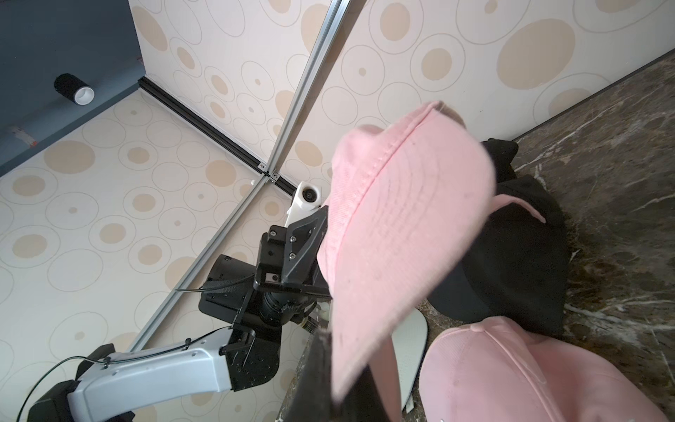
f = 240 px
Next, the distance between the spot at [138, 115] and the spot at [396, 49]. I need it in cm. No need to be exact.
approximately 87 cm
For this image, determine the depth of the spot at [454, 98]. I need it in cm. No need to be exact.
approximately 51 cm
How much farther into the scene does the spot at [396, 49] lie than the spot at [603, 298] in cm? No need to be exact.
approximately 24 cm
Report the depth value at the spot at [138, 115]. I need it in cm. No need to be exact.
approximately 81 cm
the depth at the spot at [338, 77] in cm? No need to be exact.
approximately 57 cm
quick check: the spot at [377, 174] or the spot at [519, 306] closer to cam?
the spot at [377, 174]
Let me check the distance from the spot at [377, 174] to the spot at [519, 306]. I need it in cm. No need to be exact.
approximately 28 cm
